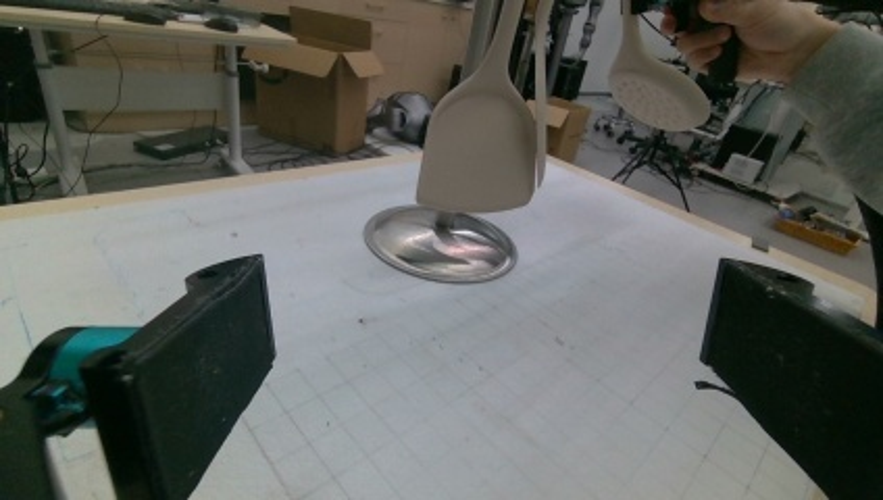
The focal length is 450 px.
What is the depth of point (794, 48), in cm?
41.4
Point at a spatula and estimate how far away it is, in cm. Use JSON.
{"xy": [480, 134], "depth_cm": 33.8}
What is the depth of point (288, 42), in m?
1.496
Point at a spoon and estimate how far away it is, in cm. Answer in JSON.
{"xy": [657, 88], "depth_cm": 33.0}
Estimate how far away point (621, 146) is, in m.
3.611
